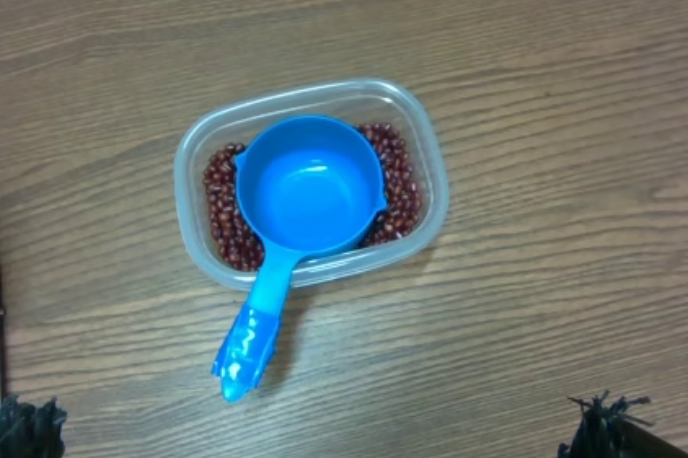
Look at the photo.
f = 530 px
Along the approach axis only, how far from the fingertips to the small blue scoop near x=312, y=199? Round it. Answer: about 11 inches
